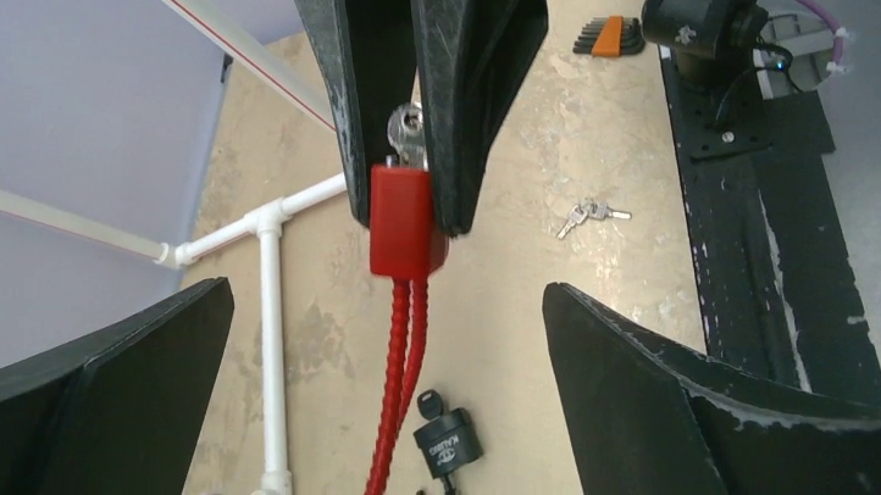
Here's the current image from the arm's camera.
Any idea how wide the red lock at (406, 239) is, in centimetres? About 1.7 centimetres
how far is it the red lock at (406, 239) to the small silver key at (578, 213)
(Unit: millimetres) About 446 millimetres
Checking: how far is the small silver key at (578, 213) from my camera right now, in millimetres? About 548 millimetres
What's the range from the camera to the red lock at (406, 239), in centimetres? About 13.8 centimetres
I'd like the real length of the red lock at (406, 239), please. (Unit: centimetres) About 3.0 centimetres
